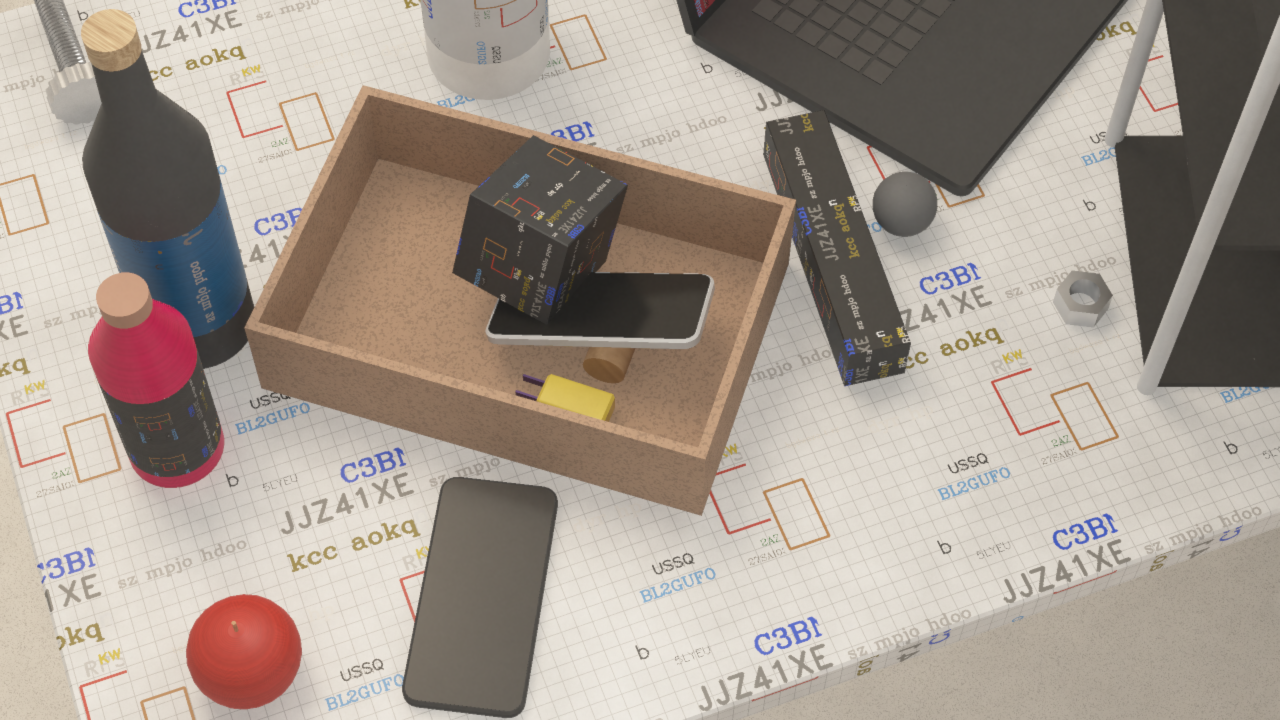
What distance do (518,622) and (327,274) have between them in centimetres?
28.9

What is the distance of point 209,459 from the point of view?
4.661 feet

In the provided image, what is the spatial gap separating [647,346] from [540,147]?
152mm

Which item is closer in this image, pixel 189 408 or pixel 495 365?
pixel 189 408

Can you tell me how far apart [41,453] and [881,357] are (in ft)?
1.777

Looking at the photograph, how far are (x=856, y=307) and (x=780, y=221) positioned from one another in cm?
7.5

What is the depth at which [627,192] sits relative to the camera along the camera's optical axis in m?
1.493

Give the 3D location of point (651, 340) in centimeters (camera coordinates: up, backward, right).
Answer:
(1.2, -141.6, 0.7)

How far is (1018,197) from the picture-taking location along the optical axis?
154.5 cm

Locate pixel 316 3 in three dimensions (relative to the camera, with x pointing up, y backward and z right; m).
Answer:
(0.258, -1.629, -0.234)

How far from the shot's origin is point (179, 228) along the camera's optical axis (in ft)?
4.389

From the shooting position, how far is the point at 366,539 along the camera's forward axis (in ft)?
4.619

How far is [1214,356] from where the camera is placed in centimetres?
147.4

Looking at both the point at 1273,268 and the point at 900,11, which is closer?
the point at 1273,268

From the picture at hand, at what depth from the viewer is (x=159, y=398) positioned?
1.333 metres

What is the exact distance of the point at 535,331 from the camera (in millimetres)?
1439

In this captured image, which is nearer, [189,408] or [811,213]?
[189,408]
